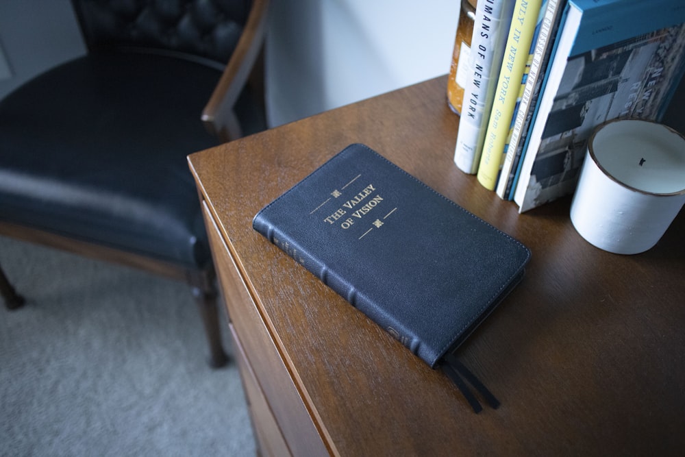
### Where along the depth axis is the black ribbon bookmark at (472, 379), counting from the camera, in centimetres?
49.0 cm

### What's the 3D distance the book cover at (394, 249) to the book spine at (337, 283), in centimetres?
4.8 cm

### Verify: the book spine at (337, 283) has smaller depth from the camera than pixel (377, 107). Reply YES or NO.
YES

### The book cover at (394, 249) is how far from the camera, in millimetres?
542 mm

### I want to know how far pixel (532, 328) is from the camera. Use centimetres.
52.3 cm

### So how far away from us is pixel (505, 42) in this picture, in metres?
0.540 m

